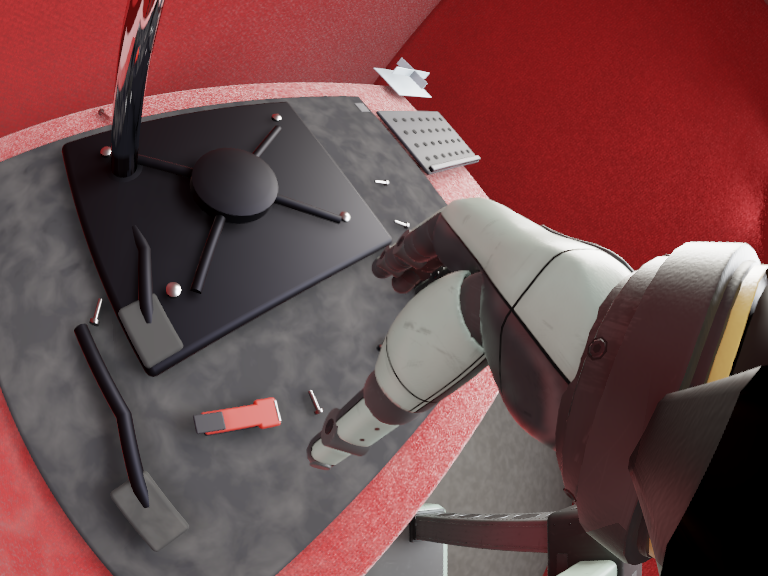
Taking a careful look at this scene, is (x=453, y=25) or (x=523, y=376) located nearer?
(x=523, y=376)

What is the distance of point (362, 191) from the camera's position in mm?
695

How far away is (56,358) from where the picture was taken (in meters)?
0.268

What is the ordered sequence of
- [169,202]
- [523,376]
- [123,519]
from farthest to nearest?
[169,202] → [123,519] → [523,376]

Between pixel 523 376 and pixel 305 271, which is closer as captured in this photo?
pixel 523 376

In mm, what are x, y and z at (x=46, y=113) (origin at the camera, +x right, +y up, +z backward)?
(-1370, 708, -793)

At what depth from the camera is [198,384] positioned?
36.7 cm

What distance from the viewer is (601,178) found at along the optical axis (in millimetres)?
1705

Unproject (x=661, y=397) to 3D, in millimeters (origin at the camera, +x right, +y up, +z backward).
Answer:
(35, -14, -32)

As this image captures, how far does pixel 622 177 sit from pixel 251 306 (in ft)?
6.810

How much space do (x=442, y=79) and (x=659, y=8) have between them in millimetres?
1517

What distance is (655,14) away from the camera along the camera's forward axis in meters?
1.046

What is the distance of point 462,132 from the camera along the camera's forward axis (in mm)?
2128

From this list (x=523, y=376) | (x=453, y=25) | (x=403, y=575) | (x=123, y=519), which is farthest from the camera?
(x=453, y=25)

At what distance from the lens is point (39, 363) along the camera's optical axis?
0.252 meters

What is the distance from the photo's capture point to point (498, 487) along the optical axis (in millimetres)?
1465

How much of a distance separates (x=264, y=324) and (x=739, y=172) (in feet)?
7.706

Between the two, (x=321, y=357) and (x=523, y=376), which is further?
(x=321, y=357)

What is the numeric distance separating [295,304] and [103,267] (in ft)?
0.910

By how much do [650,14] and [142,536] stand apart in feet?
8.512

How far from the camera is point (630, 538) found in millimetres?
33

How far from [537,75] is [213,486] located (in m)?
2.302

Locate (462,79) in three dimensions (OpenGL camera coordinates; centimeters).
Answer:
(51.5, 136.8, -195.3)
